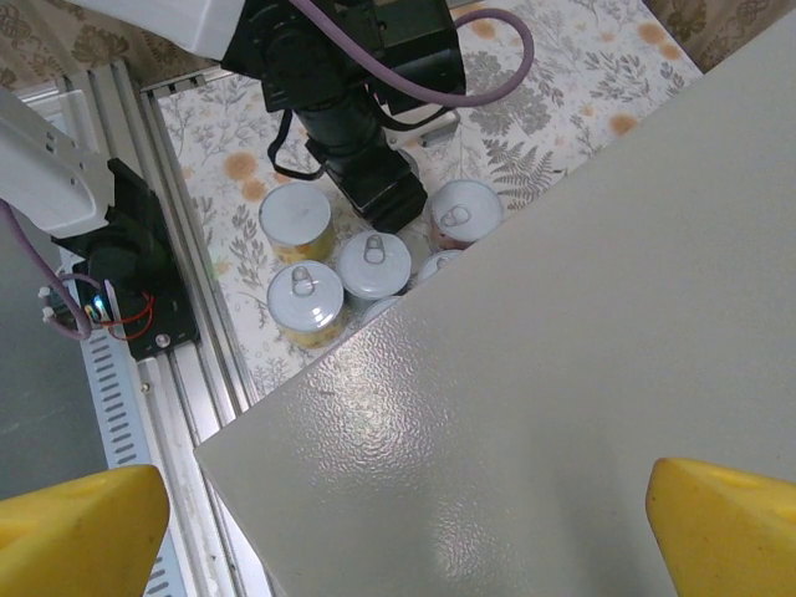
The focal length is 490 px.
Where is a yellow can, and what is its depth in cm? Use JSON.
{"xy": [296, 226], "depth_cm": 49.8}
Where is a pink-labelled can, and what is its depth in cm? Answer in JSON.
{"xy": [465, 210], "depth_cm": 51.2}
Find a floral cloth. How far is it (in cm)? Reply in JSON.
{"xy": [610, 65], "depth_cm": 67.0}
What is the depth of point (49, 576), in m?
0.064
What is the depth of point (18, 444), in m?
0.474
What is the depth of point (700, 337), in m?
0.165
